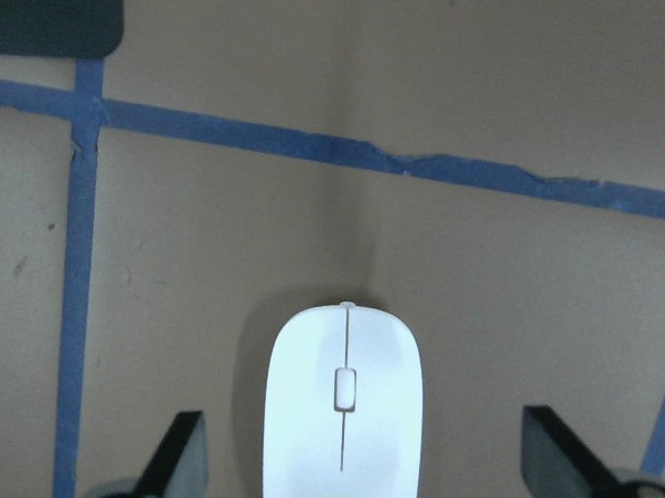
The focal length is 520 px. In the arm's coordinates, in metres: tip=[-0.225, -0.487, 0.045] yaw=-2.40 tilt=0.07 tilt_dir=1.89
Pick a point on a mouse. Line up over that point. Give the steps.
Mouse: at (343, 392)
Going straight down, the gripper lands at: (358, 389)
Error right in the image ≈ -0.006 m
Error up in the image ≈ -0.001 m
Image right, in the arm's axes = (cos(yaw), sin(yaw)) = (cos(-2.40), sin(-2.40)) = (-0.737, -0.675)
Image up, in the arm's axes = (-sin(yaw), cos(yaw)) = (0.675, -0.737)
Move = error right * image right + error up * image up = -0.006 * (-0.737, -0.675) + (-0.001) * (0.675, -0.737) = (0.004, 0.005) m
New position = tip + move = (-0.225, -0.487) + (0.004, 0.005) = (-0.221, -0.482) m
Distance to move = sqrt(0.004^2 + 0.005^2) = 0.006 m
Lined up already (within 0.02 m)? 0.006 < 0.02, so yes
